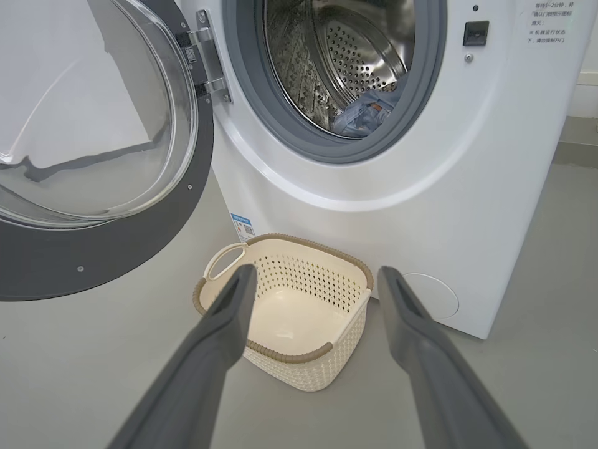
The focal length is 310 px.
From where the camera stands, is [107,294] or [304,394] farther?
[107,294]

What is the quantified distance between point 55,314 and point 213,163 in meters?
0.528

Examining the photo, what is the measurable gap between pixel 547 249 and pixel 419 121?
1.548 feet

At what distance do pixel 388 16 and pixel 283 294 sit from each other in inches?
23.25

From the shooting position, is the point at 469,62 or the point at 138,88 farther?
the point at 138,88

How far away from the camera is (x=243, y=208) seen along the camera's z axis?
26.43 inches

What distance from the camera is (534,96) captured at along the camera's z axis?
0.865 ft

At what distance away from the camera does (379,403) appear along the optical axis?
42.6cm

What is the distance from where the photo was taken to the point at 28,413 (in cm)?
51.9

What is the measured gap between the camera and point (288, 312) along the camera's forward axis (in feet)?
2.006

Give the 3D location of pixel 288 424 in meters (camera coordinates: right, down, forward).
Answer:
(-0.015, 0.282, 0.429)

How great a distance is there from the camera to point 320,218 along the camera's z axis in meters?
0.536

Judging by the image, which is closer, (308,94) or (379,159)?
(379,159)

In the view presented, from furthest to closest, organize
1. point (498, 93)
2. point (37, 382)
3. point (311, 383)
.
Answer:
1. point (37, 382)
2. point (311, 383)
3. point (498, 93)

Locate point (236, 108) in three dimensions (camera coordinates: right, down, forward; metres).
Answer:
(-0.106, -0.199, 0.526)

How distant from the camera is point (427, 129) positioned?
14.04 inches

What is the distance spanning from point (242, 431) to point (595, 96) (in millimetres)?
1146

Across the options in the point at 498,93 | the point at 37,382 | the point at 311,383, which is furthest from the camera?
the point at 37,382

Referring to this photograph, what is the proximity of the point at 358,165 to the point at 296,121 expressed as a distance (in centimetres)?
14.9

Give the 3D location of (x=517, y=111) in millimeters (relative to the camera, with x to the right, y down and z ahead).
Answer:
(206, -106, 277)

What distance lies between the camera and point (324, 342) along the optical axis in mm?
538

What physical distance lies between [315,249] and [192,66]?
1.176ft

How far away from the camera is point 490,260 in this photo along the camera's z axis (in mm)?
376
